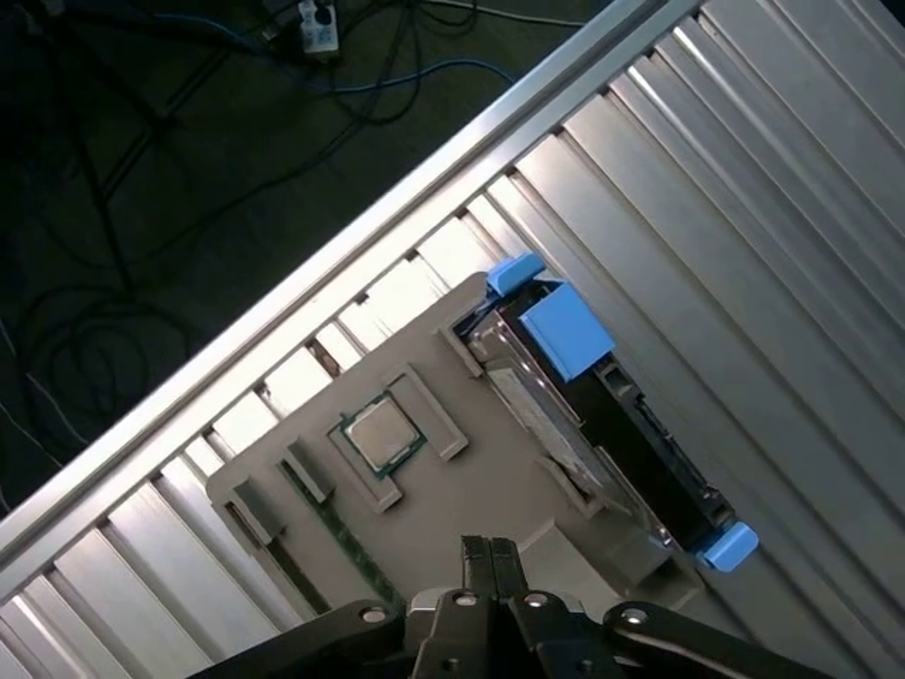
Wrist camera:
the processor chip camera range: 31 cm.
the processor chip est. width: 3 cm.
